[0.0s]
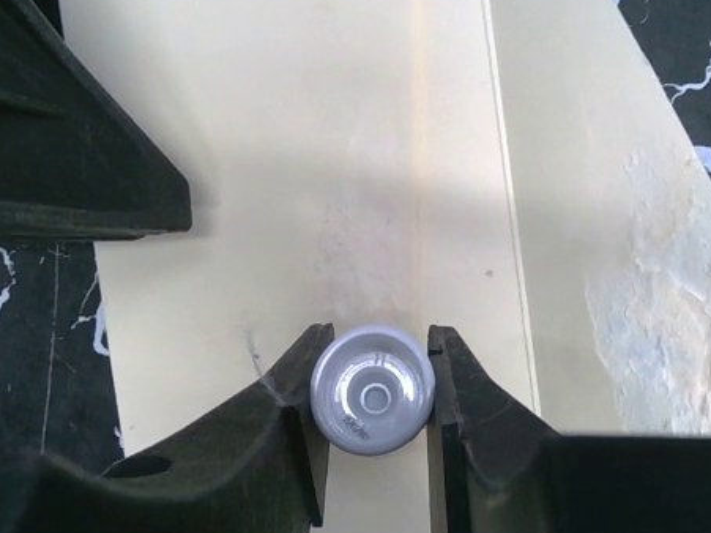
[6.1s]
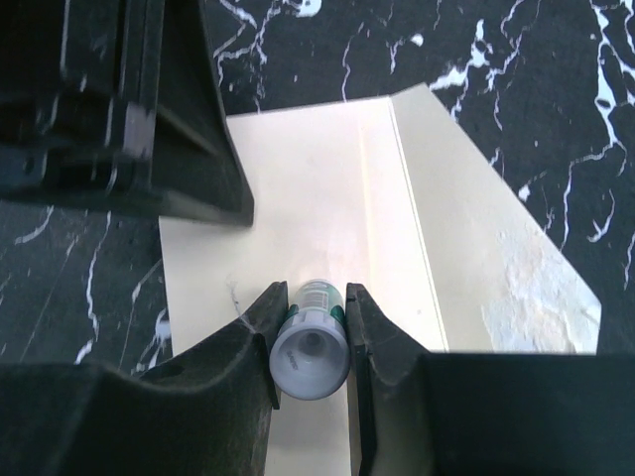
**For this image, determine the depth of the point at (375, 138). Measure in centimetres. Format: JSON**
{"value_cm": 19.7}

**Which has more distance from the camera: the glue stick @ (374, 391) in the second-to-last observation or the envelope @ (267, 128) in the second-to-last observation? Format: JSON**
{"value": "envelope"}

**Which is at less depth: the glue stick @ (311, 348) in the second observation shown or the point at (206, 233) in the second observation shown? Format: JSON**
{"value": "glue stick @ (311, 348) in the second observation shown"}

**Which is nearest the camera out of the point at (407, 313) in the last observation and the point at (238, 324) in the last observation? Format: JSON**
{"value": "point at (238, 324) in the last observation"}

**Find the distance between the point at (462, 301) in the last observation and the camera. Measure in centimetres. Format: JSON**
{"value_cm": 18.1}

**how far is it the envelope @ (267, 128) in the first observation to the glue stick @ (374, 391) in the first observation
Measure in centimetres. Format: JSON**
{"value_cm": 9.2}

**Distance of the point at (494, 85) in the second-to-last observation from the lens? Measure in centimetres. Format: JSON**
{"value_cm": 17.2}

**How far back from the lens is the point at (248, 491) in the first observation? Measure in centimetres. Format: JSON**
{"value_cm": 7.2}

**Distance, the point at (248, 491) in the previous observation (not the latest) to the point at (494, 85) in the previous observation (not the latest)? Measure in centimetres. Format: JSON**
{"value_cm": 13.1}

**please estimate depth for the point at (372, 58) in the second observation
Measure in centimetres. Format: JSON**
{"value_cm": 20.6}

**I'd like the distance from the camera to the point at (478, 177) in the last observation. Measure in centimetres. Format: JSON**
{"value_cm": 19.4}

